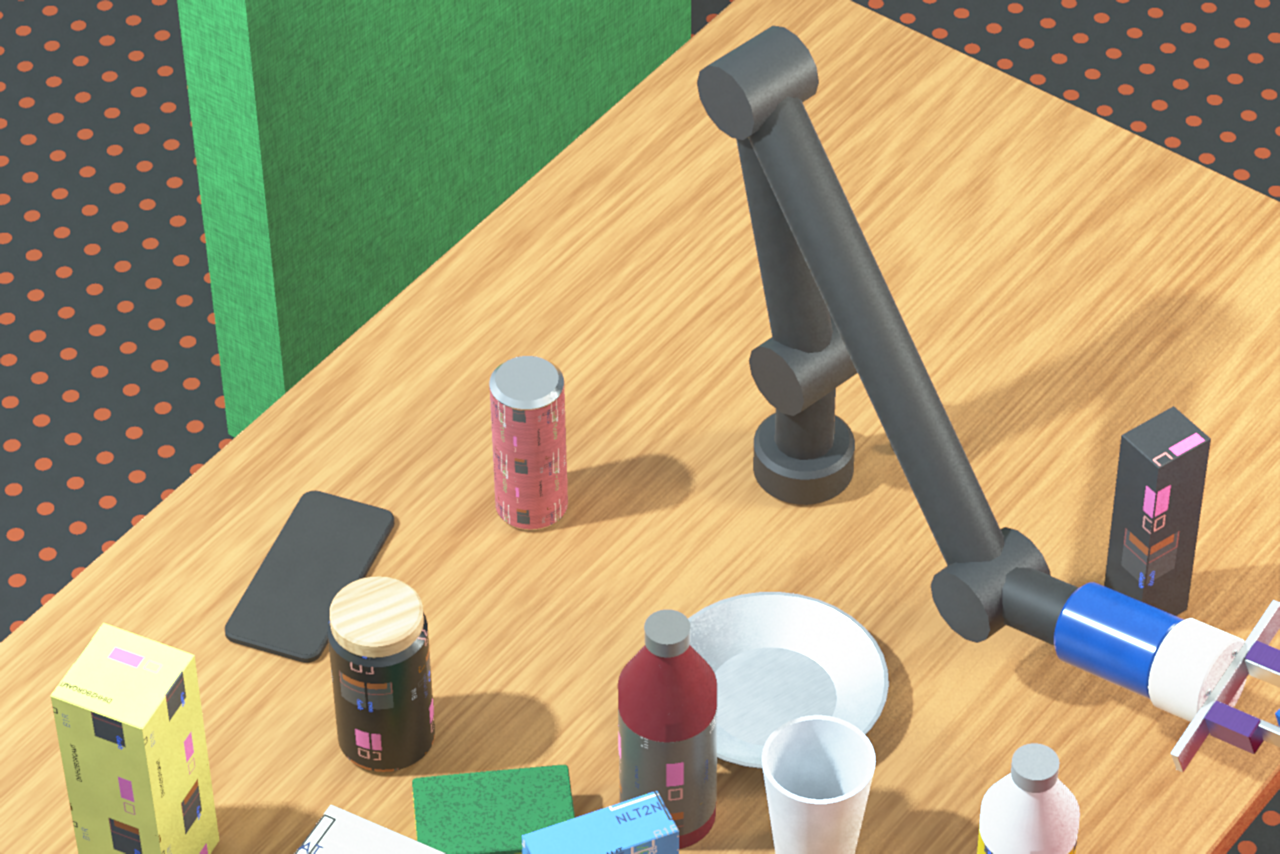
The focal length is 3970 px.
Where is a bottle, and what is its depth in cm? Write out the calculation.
Position in the image: (1029, 808)
Edges: (984, 799), (1074, 799)
Size in pixels = 1074 - 984 = 90 px
True size ~ 5.7 cm
Distance from the camera = focal length * true size / size in pixels = 3970 * 5.7 / 90 = 251.4 cm
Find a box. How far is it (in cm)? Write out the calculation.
Position in the image: (1157, 511)
Edges: (1113, 502), (1200, 514)
Size in pixels = sqrt((1200 - 1113)**2 + (514 - 502)**2) = 88 px
True size ~ 6.2 cm
Distance from the camera = focal length * true size / size in pixels = 3970 * 6.2 / 88 = 279.7 cm
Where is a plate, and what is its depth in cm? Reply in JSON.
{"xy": [785, 667], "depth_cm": 278.7}
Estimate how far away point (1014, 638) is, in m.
2.809
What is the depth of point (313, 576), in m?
2.844
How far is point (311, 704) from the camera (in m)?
2.771
